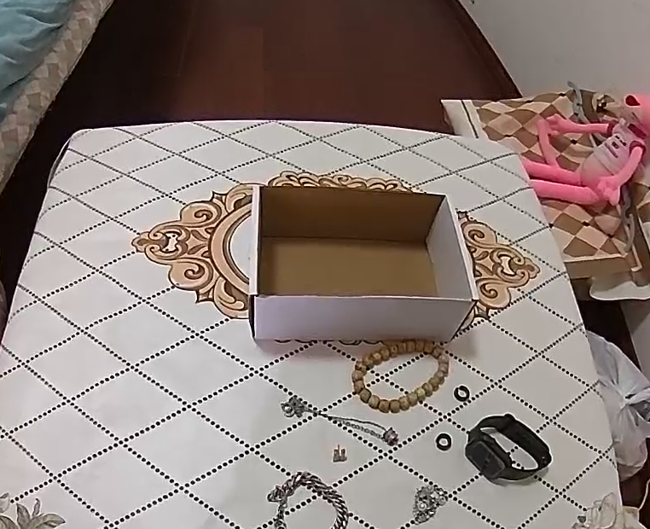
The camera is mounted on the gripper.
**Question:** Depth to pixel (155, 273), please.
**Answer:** 481 mm.

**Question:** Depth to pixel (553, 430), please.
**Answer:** 428 mm.

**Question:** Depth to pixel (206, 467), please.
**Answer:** 375 mm.

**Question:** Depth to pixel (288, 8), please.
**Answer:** 1818 mm.

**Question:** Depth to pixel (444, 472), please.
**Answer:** 394 mm.

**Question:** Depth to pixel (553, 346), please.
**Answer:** 483 mm.

